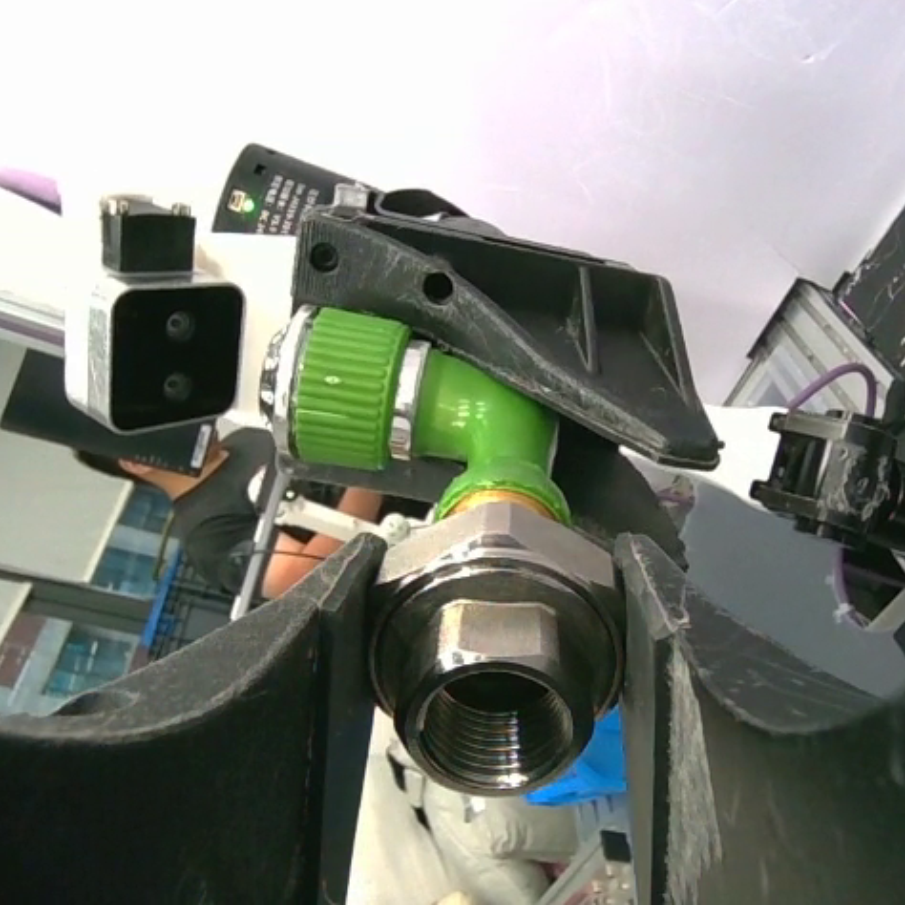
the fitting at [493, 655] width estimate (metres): 0.038
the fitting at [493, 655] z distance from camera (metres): 0.112
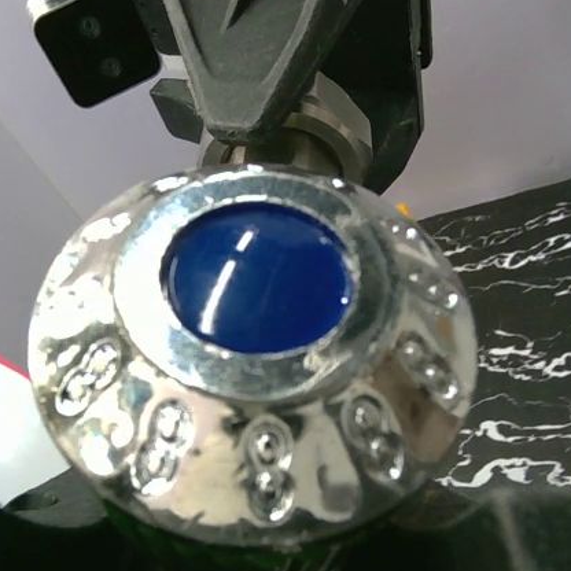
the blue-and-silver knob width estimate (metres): 0.034
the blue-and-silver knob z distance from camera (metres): 0.041
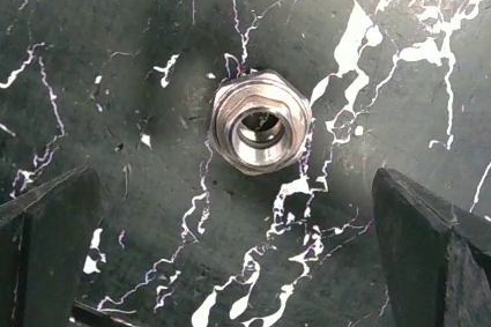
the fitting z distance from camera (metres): 0.193
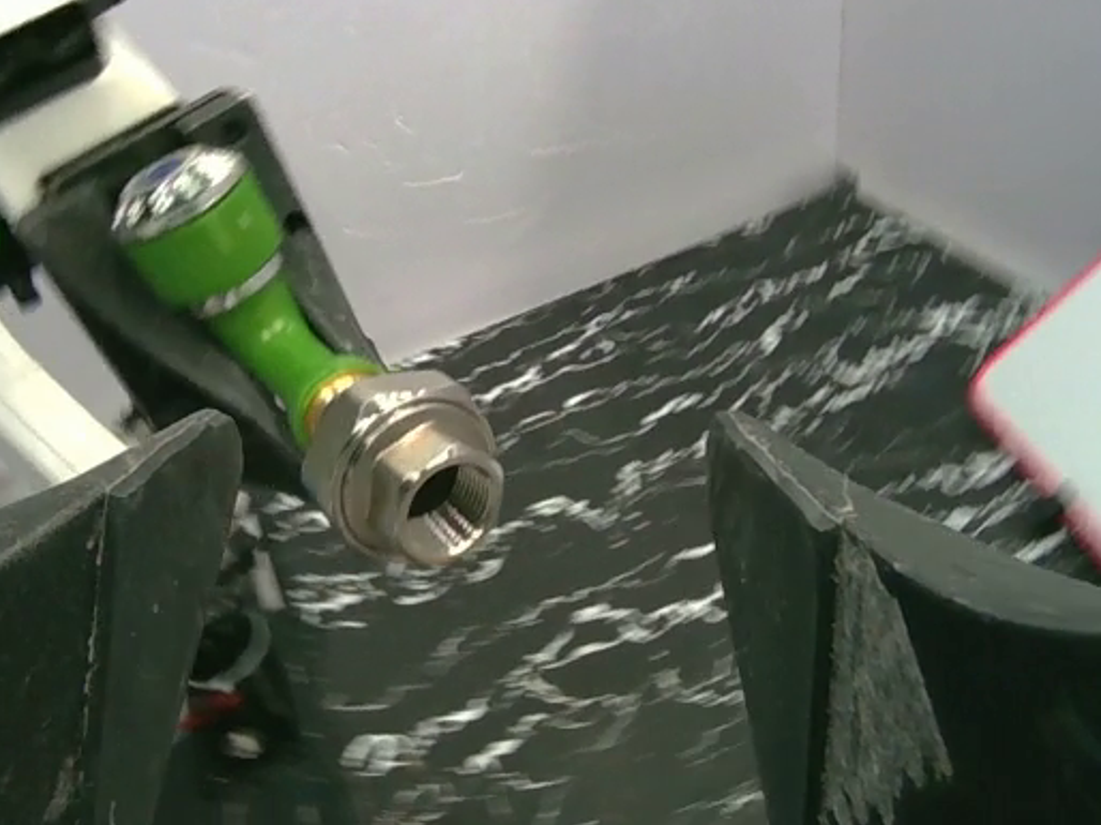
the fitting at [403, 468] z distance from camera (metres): 0.183
